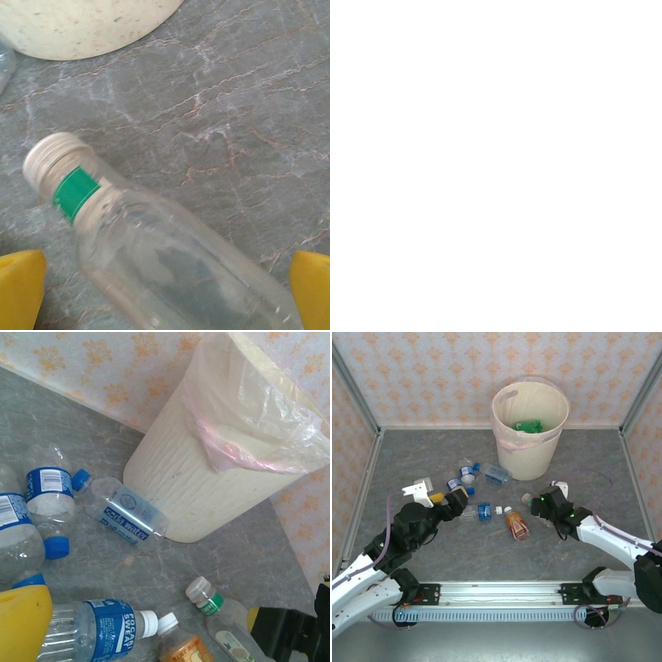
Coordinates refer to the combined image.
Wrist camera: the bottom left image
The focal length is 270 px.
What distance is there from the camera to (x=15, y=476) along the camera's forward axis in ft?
1.070

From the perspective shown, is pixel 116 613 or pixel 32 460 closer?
pixel 116 613

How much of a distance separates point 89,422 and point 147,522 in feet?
0.890

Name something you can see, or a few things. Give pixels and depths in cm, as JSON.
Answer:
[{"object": "bin", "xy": [236, 448], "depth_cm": 33.4}, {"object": "blue-labelled bottle", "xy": [99, 628], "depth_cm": 27.0}]

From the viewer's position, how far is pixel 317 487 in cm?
83.7

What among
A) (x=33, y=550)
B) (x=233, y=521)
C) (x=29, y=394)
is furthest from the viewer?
(x=233, y=521)

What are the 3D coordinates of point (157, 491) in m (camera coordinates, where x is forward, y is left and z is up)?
(0.438, 0.011, 0.008)

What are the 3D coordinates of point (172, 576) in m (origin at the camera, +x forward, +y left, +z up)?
(0.448, -0.012, -0.132)

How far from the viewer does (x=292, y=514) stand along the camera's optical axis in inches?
34.75

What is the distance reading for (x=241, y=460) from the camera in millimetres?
341

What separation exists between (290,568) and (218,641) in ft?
1.258

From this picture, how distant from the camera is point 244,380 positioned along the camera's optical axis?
299 millimetres

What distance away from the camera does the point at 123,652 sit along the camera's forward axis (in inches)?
11.22

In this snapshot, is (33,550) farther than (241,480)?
No

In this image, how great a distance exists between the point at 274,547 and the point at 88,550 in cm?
52.7

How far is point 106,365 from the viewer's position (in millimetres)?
564

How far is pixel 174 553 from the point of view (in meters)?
0.483

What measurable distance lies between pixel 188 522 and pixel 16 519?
0.254m
